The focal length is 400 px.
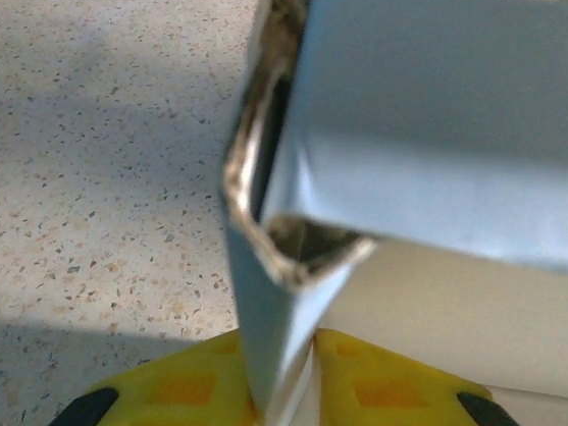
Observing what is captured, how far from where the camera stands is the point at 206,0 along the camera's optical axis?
0.306 m

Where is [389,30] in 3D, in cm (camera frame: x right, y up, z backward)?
(1.0, 1.7, -3.7)

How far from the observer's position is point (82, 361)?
0.141 metres

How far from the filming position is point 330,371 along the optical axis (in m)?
0.070

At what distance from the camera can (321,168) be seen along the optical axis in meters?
0.035

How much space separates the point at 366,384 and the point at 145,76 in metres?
0.231

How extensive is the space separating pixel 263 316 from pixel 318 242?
0.039ft

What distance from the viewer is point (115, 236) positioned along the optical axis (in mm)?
173

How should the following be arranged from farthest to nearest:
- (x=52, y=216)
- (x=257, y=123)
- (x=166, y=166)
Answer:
(x=166, y=166) → (x=52, y=216) → (x=257, y=123)

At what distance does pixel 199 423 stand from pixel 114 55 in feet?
0.852

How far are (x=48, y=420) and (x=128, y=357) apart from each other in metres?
0.030

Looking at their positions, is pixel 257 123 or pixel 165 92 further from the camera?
pixel 165 92

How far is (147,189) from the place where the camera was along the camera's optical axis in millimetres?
189

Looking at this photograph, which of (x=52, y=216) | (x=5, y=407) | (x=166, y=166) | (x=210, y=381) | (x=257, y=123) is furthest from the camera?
(x=166, y=166)

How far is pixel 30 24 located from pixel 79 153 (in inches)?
5.76

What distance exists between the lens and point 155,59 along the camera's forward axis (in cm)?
25.5

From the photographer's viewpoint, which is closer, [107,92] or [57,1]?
[107,92]

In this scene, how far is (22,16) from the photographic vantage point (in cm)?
28.1

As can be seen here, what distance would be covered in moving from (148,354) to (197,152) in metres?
0.103

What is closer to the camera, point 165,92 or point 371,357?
point 371,357

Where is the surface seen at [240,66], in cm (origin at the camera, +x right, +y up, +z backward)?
(-2.8, 9.4, -25.3)

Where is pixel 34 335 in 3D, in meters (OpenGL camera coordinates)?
(-0.092, -0.045, -0.145)

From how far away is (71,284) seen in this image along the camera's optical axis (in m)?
0.158
